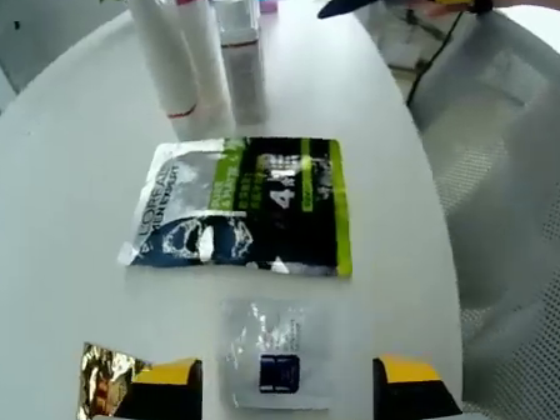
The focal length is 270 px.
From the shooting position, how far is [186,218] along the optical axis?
17.8 centimetres

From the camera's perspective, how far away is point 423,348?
12.8 centimetres

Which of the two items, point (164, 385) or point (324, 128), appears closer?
point (164, 385)

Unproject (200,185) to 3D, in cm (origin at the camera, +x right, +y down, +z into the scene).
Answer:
(-6.0, -1.9, 19.4)

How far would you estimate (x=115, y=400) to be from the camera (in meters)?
0.111

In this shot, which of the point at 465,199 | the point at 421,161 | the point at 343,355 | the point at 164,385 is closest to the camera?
the point at 164,385

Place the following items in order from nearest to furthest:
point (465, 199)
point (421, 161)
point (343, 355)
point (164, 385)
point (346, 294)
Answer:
point (164, 385)
point (343, 355)
point (346, 294)
point (465, 199)
point (421, 161)

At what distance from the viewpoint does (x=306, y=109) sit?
9.76 inches

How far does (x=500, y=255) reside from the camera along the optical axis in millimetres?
143

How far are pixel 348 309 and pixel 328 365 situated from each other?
0.035 m

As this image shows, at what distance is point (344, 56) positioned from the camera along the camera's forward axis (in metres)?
0.325

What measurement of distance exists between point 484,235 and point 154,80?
281 millimetres

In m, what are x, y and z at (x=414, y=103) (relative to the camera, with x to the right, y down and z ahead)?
(0.153, -0.129, 0.262)

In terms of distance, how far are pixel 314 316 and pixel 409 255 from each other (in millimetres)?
77

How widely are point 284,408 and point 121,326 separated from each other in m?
0.115

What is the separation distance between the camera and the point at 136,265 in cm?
16.2

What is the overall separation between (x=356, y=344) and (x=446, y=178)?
0.175 metres

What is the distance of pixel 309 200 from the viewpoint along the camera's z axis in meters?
0.184

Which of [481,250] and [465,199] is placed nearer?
[481,250]

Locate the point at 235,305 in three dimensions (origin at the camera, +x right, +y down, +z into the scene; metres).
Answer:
(-0.026, 0.056, 0.148)

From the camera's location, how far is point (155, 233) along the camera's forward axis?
0.173 metres

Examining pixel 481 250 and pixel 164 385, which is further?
pixel 481 250

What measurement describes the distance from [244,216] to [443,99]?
23.9 cm
